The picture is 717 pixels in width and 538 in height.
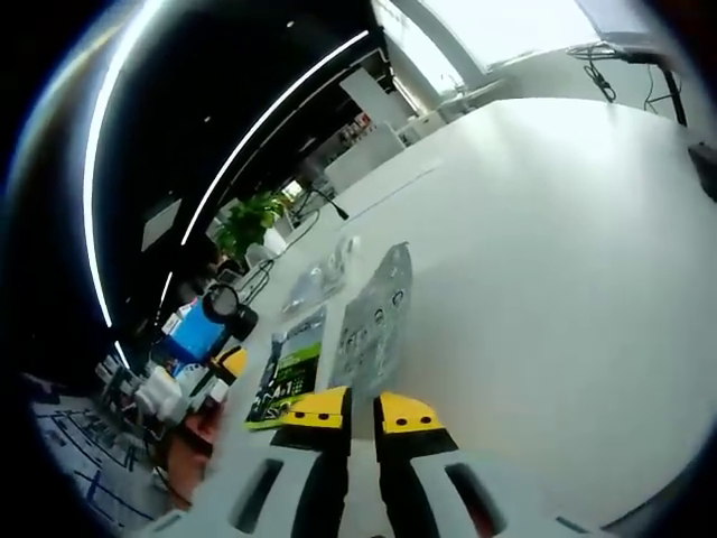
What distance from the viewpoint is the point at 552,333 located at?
4.18 inches

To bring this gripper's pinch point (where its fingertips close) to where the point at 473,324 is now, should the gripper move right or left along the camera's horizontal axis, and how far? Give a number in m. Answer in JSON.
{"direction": "right", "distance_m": 0.059}

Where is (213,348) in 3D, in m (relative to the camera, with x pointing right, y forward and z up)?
(-0.458, 0.552, -0.207)

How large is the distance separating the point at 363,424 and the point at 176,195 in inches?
181.57

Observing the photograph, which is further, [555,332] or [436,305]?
[436,305]

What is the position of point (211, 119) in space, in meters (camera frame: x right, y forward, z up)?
(-2.226, 2.167, 2.176)

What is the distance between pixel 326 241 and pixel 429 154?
37.3cm

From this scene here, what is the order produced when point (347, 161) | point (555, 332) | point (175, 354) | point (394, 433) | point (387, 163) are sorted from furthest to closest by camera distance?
point (347, 161), point (387, 163), point (175, 354), point (555, 332), point (394, 433)

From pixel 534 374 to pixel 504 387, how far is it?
1.9 cm

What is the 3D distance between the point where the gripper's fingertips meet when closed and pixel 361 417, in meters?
0.06

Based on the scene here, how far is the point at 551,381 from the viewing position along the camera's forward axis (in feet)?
0.29

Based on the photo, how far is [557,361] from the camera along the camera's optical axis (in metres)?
0.09

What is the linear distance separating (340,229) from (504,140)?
42.4cm

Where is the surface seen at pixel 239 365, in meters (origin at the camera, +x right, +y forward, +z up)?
(-0.202, 0.302, -0.136)

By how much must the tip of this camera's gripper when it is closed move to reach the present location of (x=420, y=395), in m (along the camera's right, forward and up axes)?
(0.020, 0.012, -0.022)

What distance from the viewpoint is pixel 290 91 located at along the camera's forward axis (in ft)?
9.33

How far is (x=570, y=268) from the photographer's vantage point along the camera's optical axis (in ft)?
0.40

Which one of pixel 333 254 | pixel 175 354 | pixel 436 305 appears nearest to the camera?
pixel 436 305

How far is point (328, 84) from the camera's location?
3.70 meters

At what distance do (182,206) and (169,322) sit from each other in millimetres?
4355

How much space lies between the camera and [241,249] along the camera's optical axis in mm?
898

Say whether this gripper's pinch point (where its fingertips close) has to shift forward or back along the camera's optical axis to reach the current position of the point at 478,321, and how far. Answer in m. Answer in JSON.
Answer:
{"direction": "forward", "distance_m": 0.023}

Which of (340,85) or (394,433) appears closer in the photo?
(394,433)

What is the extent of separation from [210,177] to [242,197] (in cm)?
130.9

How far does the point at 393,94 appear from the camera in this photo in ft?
13.50

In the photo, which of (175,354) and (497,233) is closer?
(497,233)

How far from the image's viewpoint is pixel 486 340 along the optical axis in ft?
0.45
